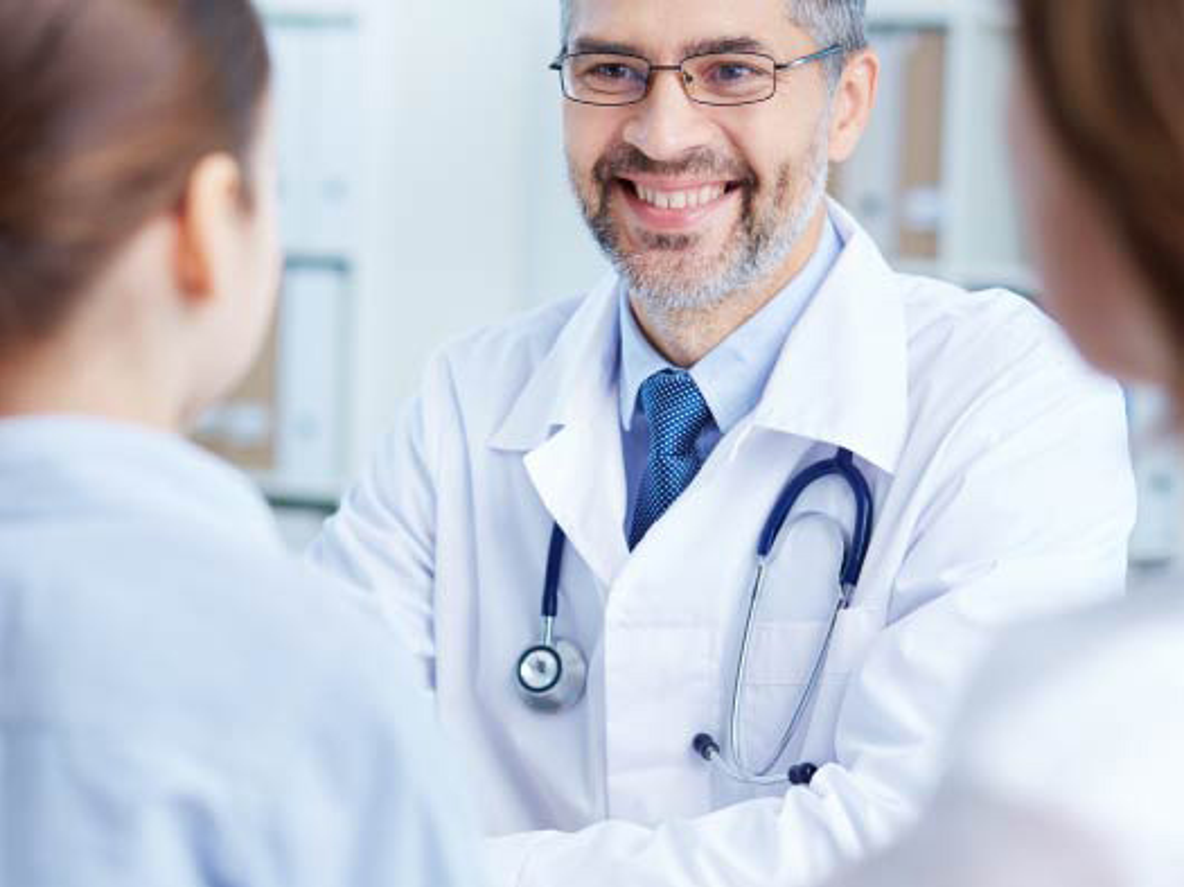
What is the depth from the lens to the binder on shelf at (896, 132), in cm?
298.6
